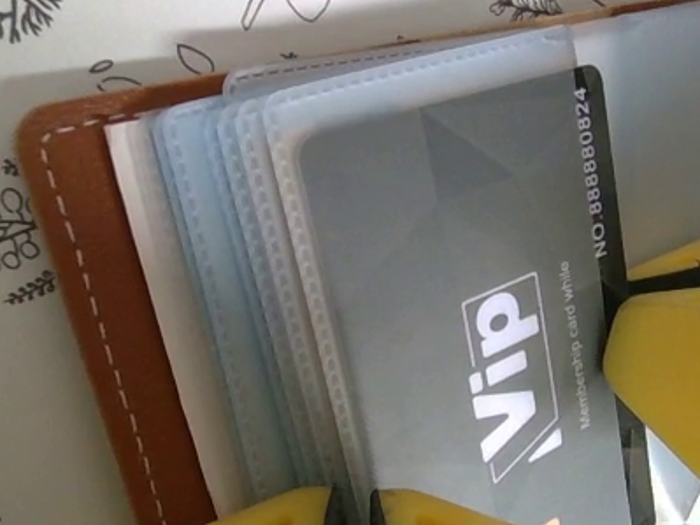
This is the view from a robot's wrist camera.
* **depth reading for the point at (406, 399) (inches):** 4
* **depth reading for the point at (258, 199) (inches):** 3
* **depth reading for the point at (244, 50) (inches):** 4
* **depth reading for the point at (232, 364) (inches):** 3
